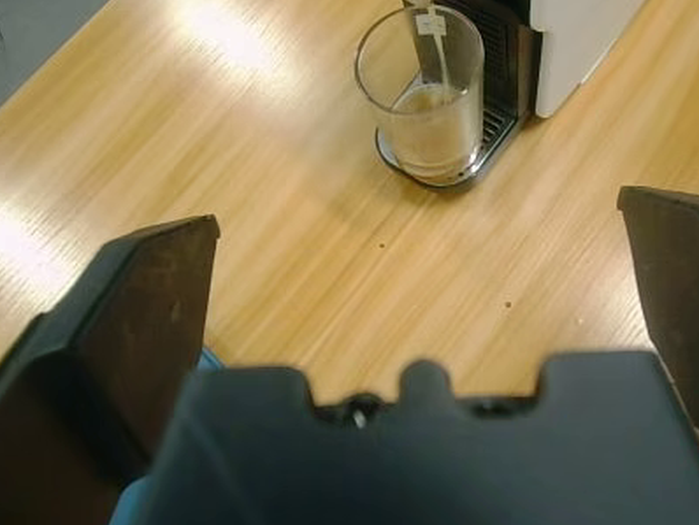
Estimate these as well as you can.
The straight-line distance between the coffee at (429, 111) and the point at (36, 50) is 178.2 cm.
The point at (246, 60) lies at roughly 45.1 cm from the camera.
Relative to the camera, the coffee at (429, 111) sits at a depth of 26.8 cm.
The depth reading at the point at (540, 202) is 34.5 cm.
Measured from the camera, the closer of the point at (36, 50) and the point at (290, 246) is the point at (290, 246).
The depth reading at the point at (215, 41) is 46.6 cm.
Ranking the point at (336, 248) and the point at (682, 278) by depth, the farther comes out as the point at (336, 248).
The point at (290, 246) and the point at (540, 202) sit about 17.9 cm from each other.
